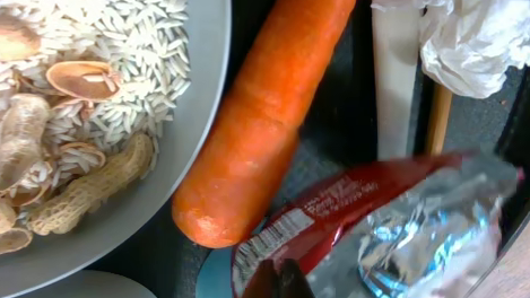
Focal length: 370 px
Operator: Would the lens need a shorter focus distance for the wooden chopstick at [439, 120] than for the red wrapper at [394, 231]?
Robot: no
Operator: Consider two claims. First: the wooden chopstick at [439, 120] is farther from the lens than the red wrapper at [394, 231]. Second: the red wrapper at [394, 231] is farther from the lens than the wooden chopstick at [439, 120]. Which one is correct, the second claim or the first claim?
Robot: the first claim
